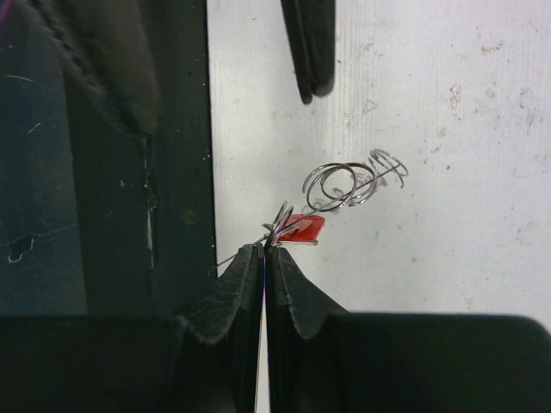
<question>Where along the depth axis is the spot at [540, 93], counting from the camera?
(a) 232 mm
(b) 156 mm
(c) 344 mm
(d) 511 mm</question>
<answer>(c) 344 mm</answer>
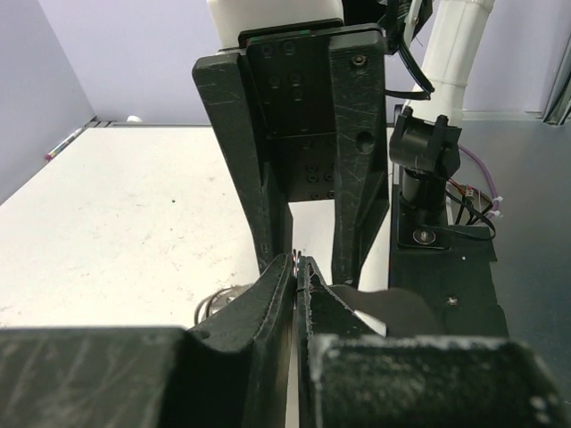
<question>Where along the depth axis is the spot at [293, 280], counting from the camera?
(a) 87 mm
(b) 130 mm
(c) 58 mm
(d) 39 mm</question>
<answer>(b) 130 mm</answer>
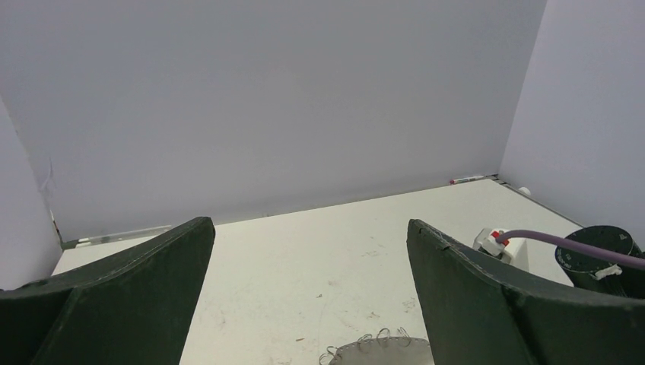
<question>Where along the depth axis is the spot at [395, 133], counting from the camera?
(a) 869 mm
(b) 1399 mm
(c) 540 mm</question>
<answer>(a) 869 mm</answer>
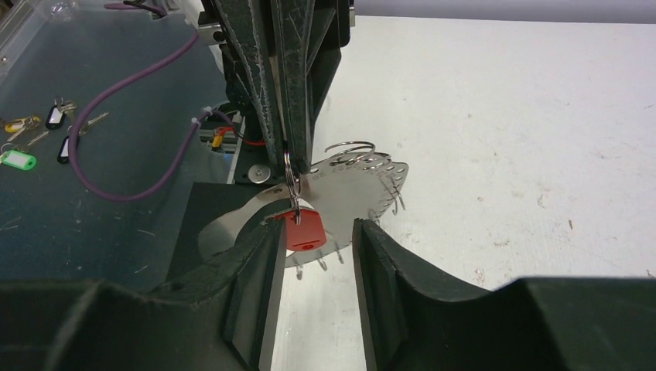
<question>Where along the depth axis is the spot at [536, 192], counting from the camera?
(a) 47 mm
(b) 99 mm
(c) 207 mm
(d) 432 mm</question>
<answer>(d) 432 mm</answer>
